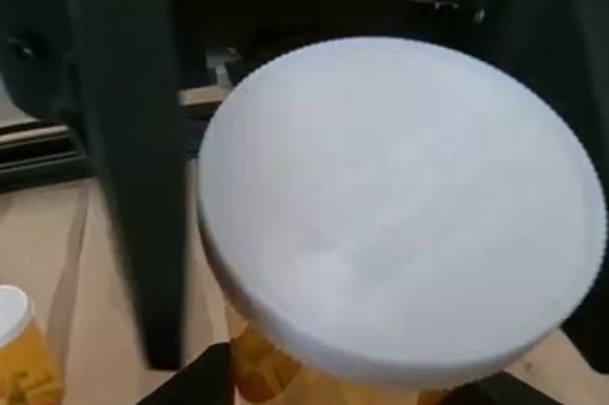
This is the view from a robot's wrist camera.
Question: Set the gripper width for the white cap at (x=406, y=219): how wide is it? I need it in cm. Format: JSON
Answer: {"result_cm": 4.6}

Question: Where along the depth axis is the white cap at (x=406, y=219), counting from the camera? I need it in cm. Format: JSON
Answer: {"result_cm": 6.0}

